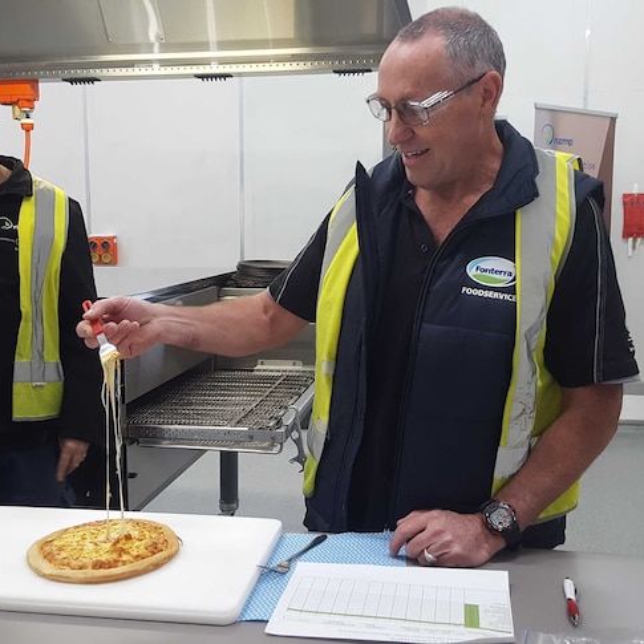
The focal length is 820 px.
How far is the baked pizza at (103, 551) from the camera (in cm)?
116.4
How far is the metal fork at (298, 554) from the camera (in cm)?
115.1
